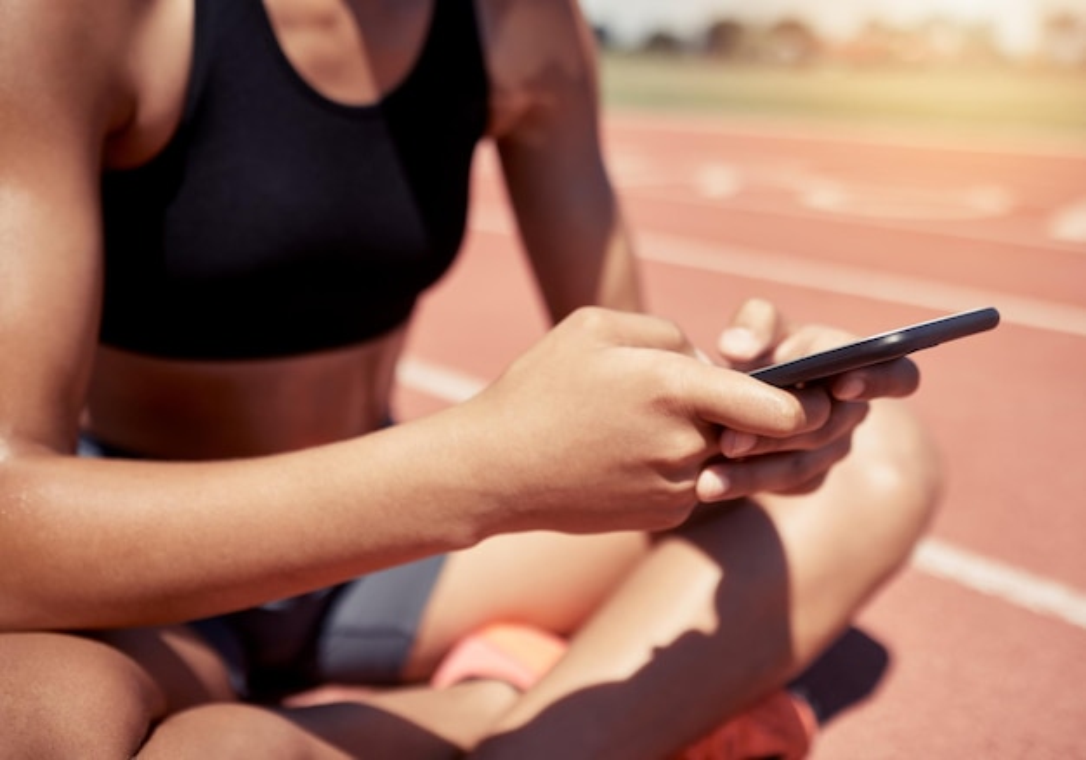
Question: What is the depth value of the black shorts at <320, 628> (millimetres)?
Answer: The camera is 1065 mm from the black shorts at <320, 628>.

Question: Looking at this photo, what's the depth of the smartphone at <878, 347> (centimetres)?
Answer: Looks like 80.1 cm.

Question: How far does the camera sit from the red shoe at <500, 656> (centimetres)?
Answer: The depth is 105.1 cm.

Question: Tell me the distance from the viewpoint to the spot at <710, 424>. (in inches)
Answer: Close to 31.9 in.

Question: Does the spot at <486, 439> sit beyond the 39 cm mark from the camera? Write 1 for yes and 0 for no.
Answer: 1

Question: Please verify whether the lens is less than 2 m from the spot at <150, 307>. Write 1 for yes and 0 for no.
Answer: 1

